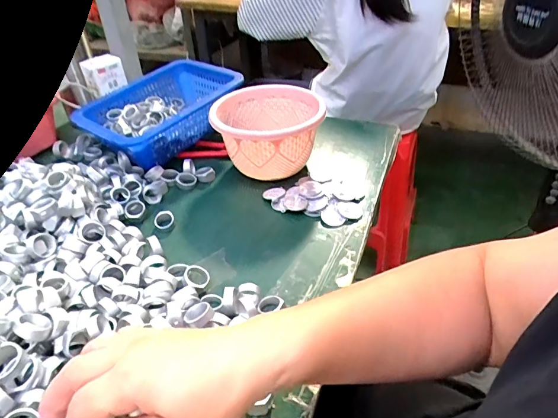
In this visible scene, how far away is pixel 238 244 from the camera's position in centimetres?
43.7

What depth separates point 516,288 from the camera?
25.9 centimetres

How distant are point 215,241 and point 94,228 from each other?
0.428ft

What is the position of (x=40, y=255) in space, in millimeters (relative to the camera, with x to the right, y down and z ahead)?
(-242, 47, 396)

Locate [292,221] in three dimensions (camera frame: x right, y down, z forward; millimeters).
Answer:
(16, 15, 461)

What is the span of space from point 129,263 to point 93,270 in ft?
0.11

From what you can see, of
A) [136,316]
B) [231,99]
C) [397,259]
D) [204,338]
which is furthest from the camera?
[397,259]

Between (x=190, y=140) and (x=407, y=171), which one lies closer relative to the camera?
(x=190, y=140)

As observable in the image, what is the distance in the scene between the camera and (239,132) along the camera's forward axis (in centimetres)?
45.0

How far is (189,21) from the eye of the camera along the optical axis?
1510 millimetres

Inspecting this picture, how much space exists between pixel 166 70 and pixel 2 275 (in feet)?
1.32

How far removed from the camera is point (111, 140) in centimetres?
48.9

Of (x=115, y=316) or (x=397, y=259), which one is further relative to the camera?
(x=397, y=259)

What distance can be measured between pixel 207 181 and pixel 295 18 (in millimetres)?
559

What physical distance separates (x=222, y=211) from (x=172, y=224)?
0.204 feet

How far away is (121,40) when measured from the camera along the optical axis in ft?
1.97

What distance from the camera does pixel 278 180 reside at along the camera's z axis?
0.52 metres

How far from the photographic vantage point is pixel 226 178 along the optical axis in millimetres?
532

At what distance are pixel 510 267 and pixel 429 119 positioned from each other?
196.6 centimetres

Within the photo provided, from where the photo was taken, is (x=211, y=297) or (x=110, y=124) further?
(x=110, y=124)

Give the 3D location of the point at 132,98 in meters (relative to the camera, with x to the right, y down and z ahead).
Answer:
(-0.226, -0.171, 0.605)

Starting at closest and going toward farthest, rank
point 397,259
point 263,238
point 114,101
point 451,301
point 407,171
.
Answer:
point 451,301, point 263,238, point 114,101, point 407,171, point 397,259

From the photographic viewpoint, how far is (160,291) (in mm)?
360
